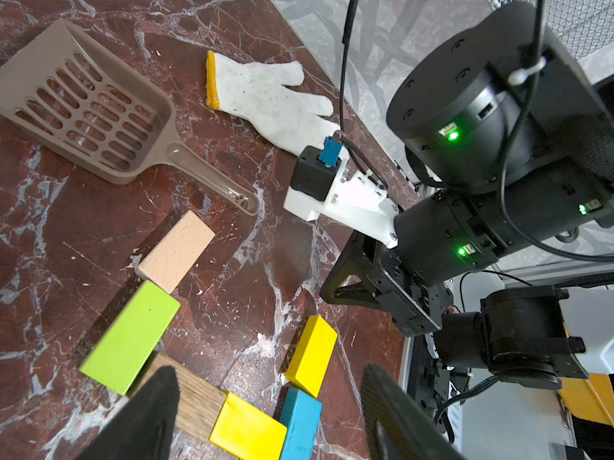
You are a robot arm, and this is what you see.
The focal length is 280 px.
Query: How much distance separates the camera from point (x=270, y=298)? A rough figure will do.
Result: Relative to the camera, point (x=270, y=298) sits at a depth of 26 cm.
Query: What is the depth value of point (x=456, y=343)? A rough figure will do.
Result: Point (x=456, y=343) is at a depth of 38 cm.
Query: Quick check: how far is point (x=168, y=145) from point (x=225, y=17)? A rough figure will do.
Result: Taking depth into account, point (x=168, y=145) and point (x=225, y=17) are 23 cm apart.
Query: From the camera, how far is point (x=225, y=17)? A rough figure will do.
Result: From where the picture was taken, point (x=225, y=17) is about 33 cm away.
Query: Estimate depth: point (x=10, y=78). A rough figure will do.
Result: Looking through the camera, point (x=10, y=78) is about 15 cm away.
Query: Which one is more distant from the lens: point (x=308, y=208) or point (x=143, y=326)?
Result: Checking point (x=308, y=208) against point (x=143, y=326), the farther from the camera turns out to be point (x=308, y=208).
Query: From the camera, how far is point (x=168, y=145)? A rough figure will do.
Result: The camera depth at point (x=168, y=145) is 21 cm.
